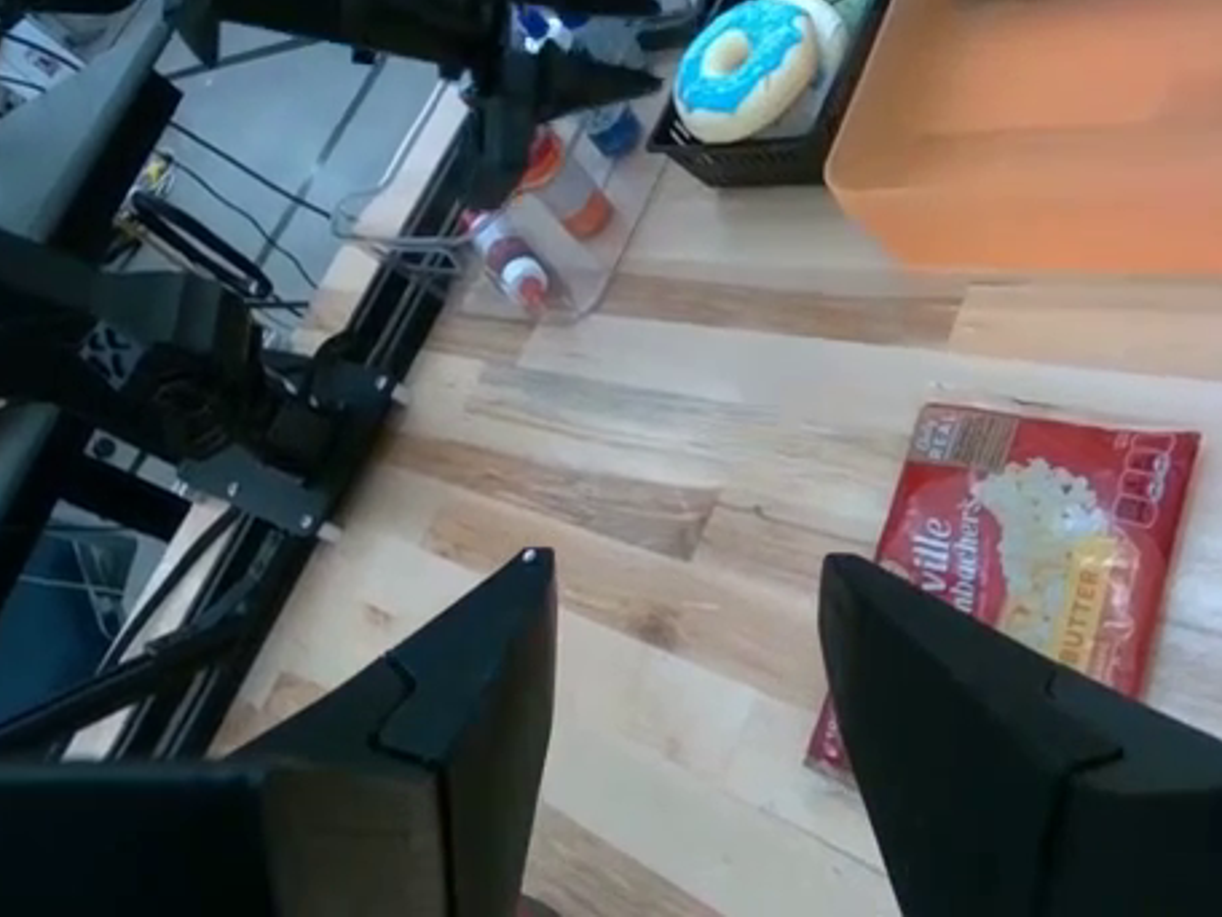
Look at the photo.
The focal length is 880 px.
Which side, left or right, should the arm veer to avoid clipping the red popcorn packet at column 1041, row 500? Left
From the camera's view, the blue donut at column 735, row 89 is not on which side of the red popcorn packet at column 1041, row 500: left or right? Right
